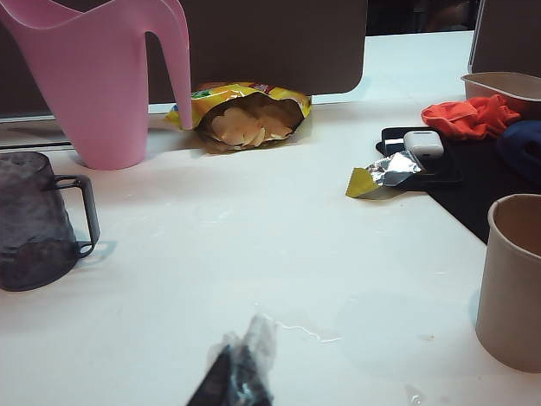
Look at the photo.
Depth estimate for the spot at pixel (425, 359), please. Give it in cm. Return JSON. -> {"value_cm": 26.4}
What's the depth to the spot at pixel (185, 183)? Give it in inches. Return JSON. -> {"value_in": 19.7}
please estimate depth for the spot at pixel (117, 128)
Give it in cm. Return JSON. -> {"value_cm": 49.9}
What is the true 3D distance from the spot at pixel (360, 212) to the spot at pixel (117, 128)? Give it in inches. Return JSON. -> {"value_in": 12.5}
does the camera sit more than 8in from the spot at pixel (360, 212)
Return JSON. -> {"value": true}
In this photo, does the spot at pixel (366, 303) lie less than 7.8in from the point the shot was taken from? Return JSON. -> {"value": false}
